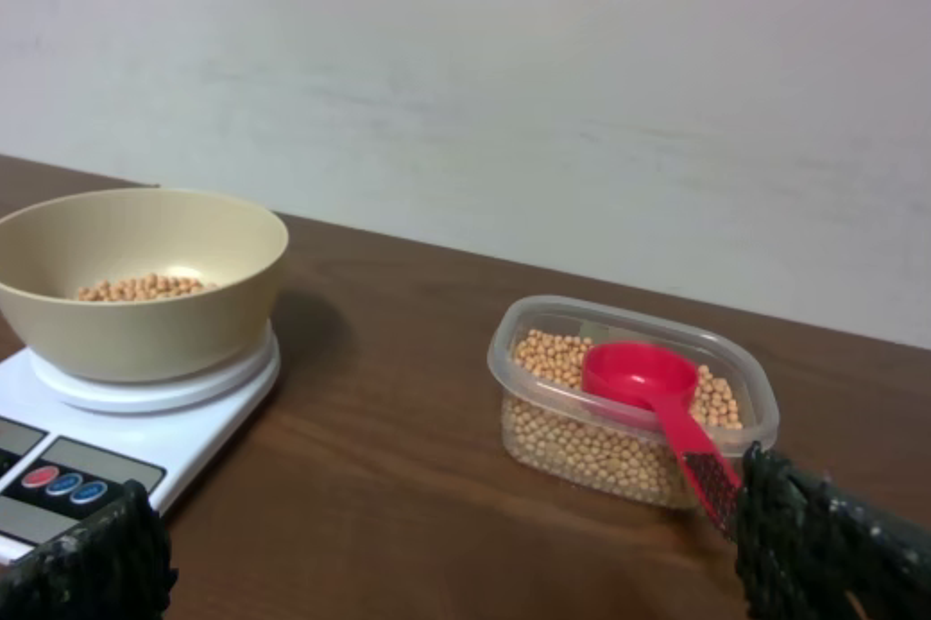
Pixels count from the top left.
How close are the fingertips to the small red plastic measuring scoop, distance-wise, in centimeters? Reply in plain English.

27.6 centimetres from the fingertips.

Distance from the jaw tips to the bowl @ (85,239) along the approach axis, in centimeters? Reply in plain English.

The bowl @ (85,239): 29.7 centimetres.

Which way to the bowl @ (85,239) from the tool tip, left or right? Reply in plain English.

Should be left.

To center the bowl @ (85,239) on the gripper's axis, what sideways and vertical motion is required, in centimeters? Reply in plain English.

The sideways and vertical offset from the gripper's axis to the bowl @ (85,239) is 23.2 centimetres to the left and 3.9 centimetres down.

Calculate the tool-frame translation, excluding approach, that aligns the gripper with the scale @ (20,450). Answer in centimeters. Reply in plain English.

Move 21.1 centimetres to the left and 11.2 centimetres down.

